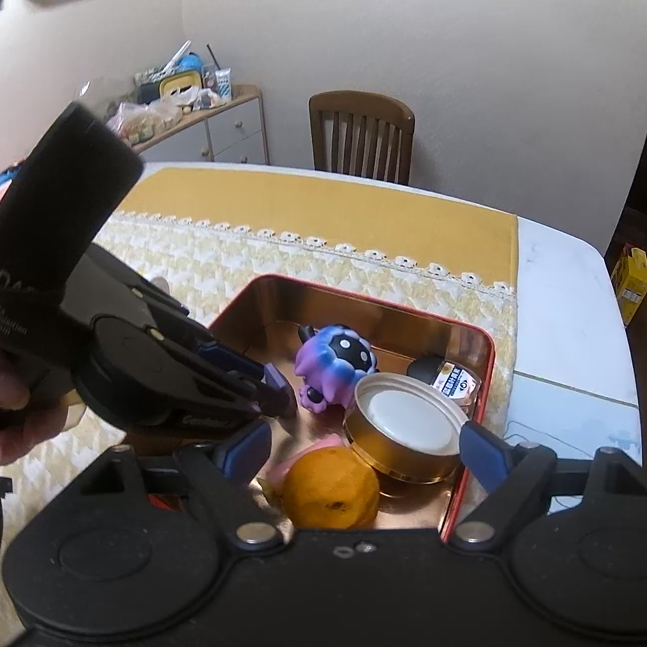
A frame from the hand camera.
Q: The orange at (331,488) is how far from the camera in cm? Just the number.
A: 17.0
Q: Ignore everything else; how wide is the purple toy at (334,356) in cm? Just the number.
A: 5.3
Q: What is the distance between the camera and the purple toy at (334,356) in cm? Just the number.
A: 22.7
